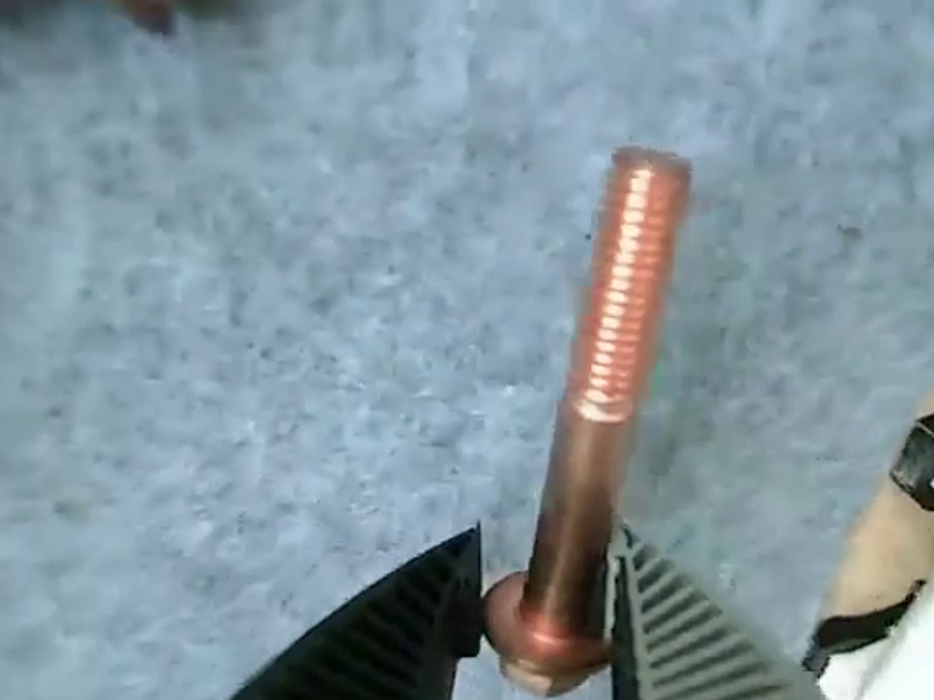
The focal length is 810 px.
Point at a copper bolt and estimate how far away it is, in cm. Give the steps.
Pixel: (543, 611)
Endpoints: (535, 691), (631, 148)
Apparent size = √((631 - 535)² + (691 - 148)²) = 551 px
True size ≈ 7.4 cm
Distance = focal length × true size / apparent size = 810 × 7.4 / 551 = 10.9 cm
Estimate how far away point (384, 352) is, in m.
0.119
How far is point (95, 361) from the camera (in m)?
0.110
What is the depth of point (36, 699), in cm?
13.8
